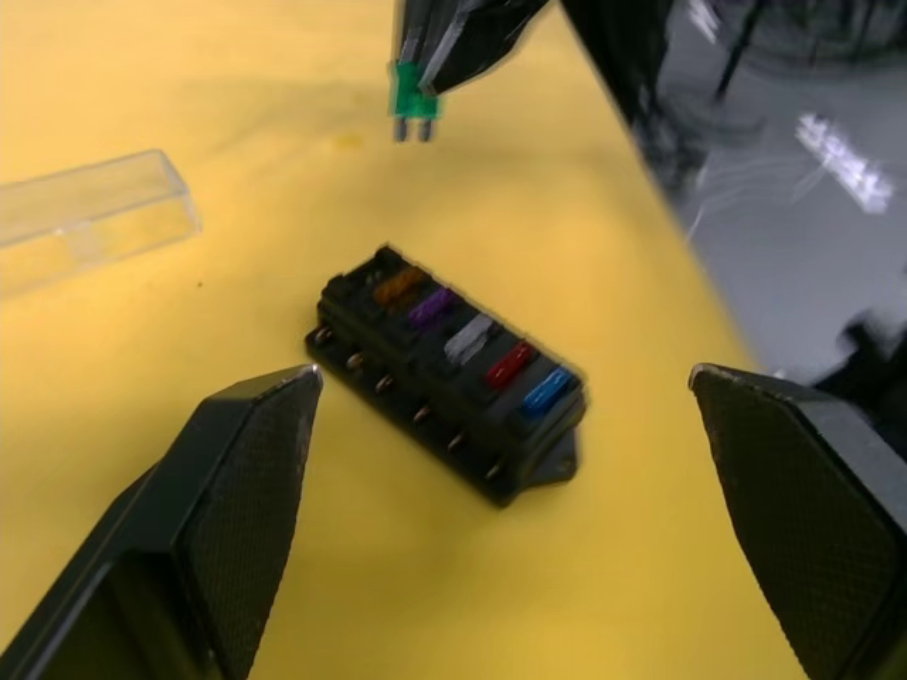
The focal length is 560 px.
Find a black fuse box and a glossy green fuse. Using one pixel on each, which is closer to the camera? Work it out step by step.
Black fuse box: pixel (486, 400), depth: about 16.4 cm
Glossy green fuse: pixel (417, 106), depth: about 14.4 cm
Compare the depths: 14.4 < 16.4
Closer to the camera: glossy green fuse
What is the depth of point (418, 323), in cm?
18.1
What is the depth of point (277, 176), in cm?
26.3
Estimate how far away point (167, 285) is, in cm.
21.1
